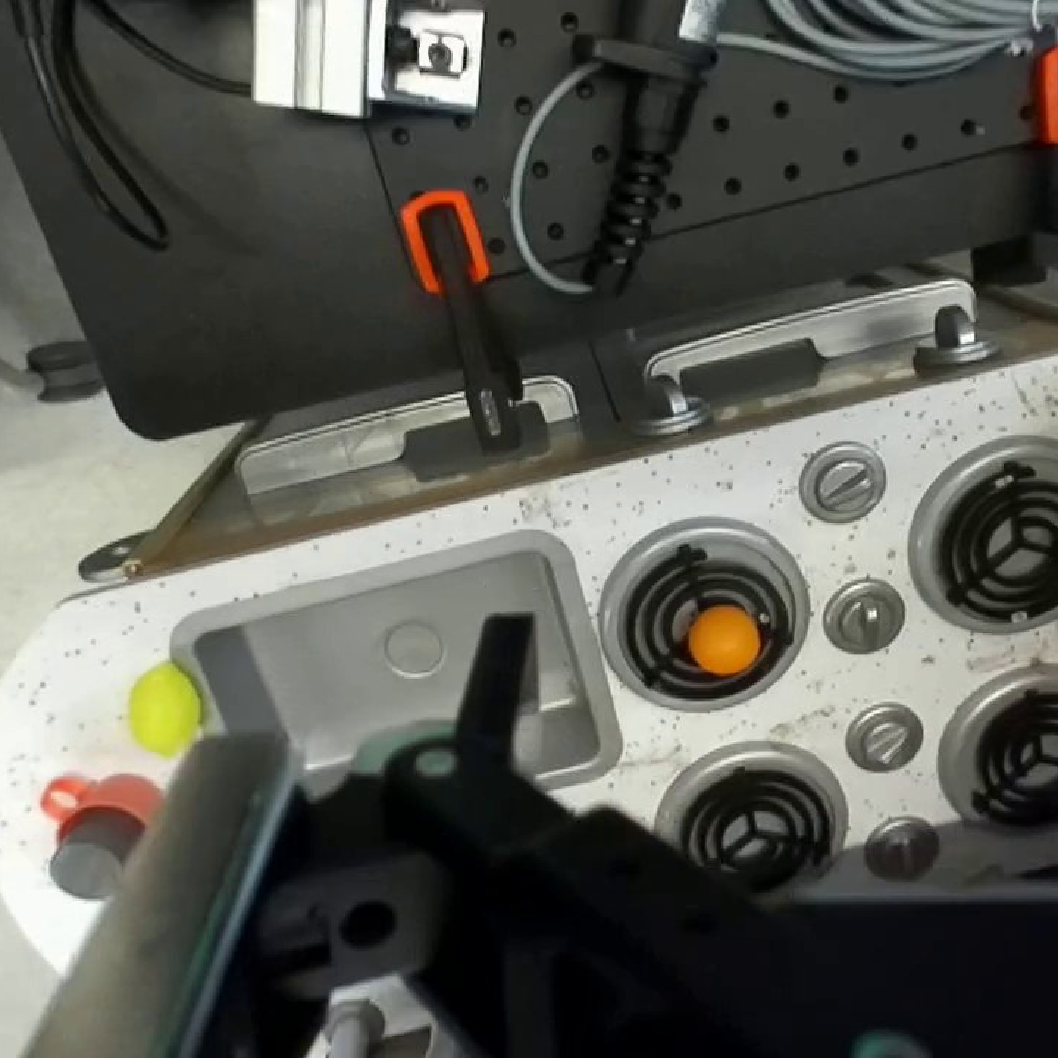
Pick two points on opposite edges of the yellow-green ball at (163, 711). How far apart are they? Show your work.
Actual size ≈ 4.4 cm
Endpoints: (132, 732), (196, 690)
Apparent size = √((196 - 132)² + (732 - 690)²) = 77 px
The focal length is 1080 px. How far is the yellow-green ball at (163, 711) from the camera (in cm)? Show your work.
Distance = focal length × actual size / apparent size = 1080 × 4.4 / 77 = 61.7 cm
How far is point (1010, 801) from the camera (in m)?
0.734
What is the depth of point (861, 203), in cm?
50.1
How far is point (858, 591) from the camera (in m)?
0.671
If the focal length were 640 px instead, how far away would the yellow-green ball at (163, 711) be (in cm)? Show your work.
Distance = focal length × actual size / apparent size = 640 × 4.4 / 77 = 36.6 cm
